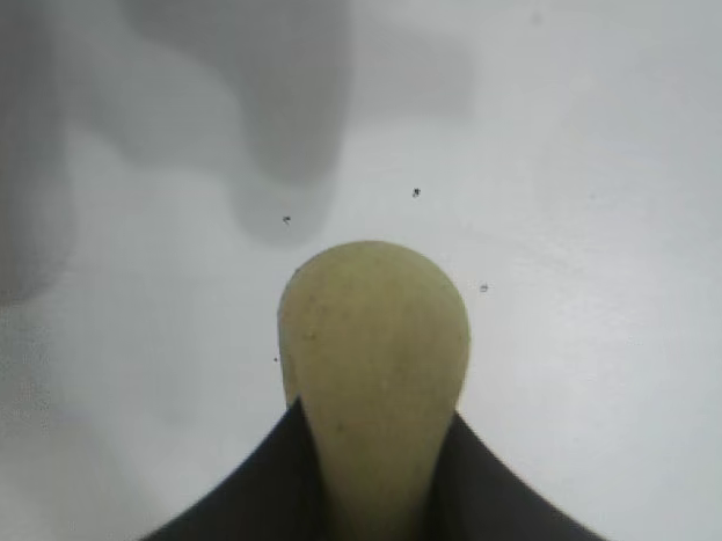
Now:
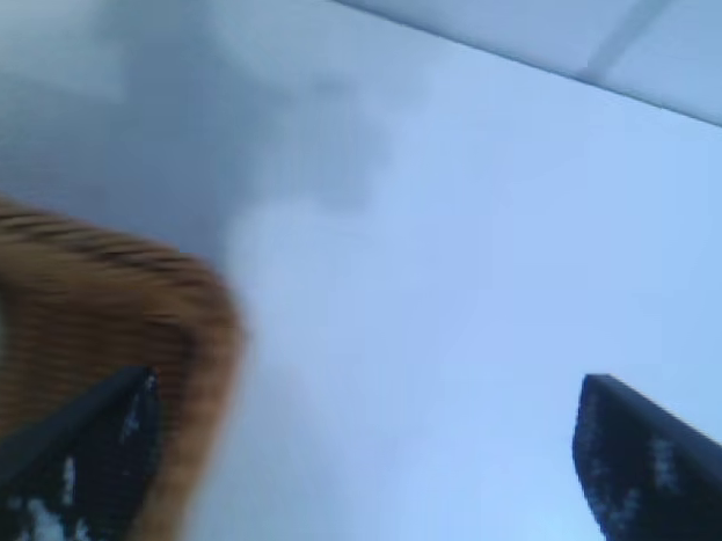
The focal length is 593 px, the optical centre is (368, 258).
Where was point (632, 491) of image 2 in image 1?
on the gripper
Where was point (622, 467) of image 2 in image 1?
on the gripper
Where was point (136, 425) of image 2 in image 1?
on the gripper
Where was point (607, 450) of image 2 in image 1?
on the gripper
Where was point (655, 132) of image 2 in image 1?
out of view
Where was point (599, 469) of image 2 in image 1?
on the gripper
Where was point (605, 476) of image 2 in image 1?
on the gripper
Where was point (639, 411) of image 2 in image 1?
on the gripper
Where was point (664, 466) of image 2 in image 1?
on the gripper
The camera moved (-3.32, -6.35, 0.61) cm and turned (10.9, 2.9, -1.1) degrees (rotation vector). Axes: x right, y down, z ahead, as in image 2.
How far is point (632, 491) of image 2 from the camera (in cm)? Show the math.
Same point in image 1: it moves with the camera, so can't triangulate
Estimated depth ≈ 10.0 cm
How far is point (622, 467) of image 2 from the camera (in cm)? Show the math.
Same point in image 1: it moves with the camera, so can't triangulate
Estimated depth ≈ 10.3 cm
